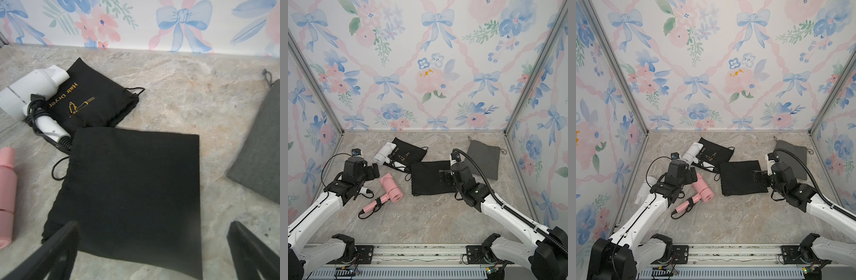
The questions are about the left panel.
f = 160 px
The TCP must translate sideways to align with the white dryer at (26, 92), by 31.2 cm left.
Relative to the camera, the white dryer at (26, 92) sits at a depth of 37.5 cm.
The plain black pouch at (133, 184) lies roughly 20.1 cm from the fingertips.
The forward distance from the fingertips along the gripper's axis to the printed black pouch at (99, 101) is 34.0 cm.
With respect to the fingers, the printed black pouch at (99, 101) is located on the left.
